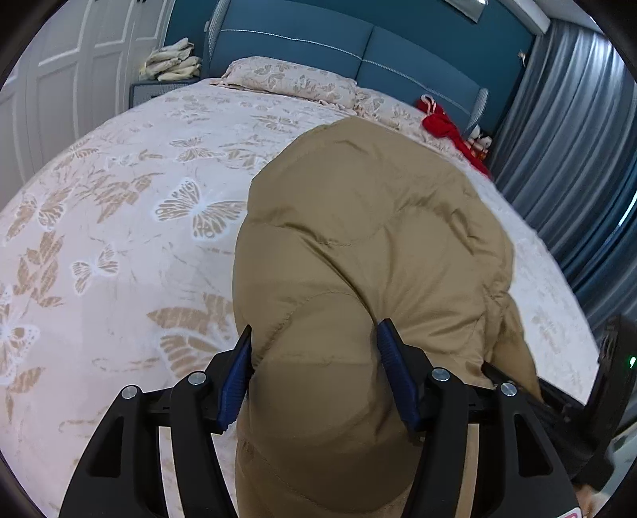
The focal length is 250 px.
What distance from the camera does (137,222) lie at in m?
0.235

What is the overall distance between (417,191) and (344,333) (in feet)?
0.346

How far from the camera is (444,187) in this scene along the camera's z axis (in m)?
0.154

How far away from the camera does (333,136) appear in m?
0.175

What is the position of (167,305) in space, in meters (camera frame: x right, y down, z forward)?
(-0.138, 0.034, 0.189)

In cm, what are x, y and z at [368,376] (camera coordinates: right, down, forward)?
(1.9, 4.2, 8.8)

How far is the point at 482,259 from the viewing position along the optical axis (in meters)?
0.150

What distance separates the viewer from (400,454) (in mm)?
75

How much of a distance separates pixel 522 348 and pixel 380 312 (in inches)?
6.38

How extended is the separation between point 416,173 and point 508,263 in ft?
0.352

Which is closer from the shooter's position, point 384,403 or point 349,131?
point 384,403

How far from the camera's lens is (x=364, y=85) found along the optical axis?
120.3cm

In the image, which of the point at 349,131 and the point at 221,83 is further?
the point at 221,83

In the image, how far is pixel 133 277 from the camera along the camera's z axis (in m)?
0.191

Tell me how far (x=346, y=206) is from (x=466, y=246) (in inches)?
3.54

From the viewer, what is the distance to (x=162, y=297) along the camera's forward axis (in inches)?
7.60

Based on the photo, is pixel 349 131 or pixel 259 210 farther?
pixel 349 131

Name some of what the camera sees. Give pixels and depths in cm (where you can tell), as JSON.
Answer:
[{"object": "blue headboard", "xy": [358, 44]}, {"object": "puffy tan quilted jacket", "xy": [358, 239], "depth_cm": 12.2}, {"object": "red cloth", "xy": [450, 128], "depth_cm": 109.0}, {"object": "bed cover", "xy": [120, 239], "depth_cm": 21.0}, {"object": "pillow", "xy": [291, 80], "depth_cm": 90.9}]
